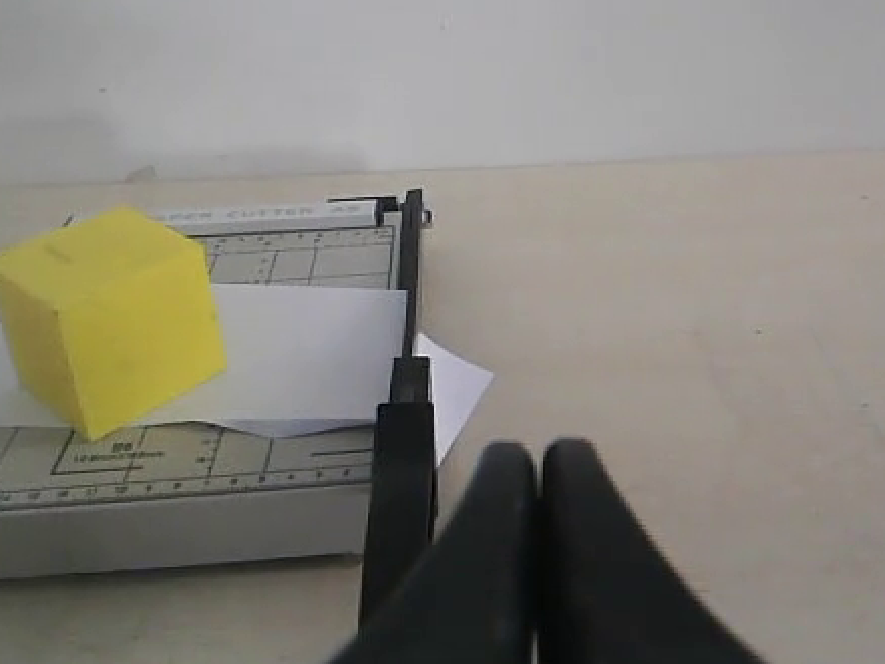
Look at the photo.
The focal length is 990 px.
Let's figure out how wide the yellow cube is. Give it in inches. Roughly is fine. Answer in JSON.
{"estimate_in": 3}
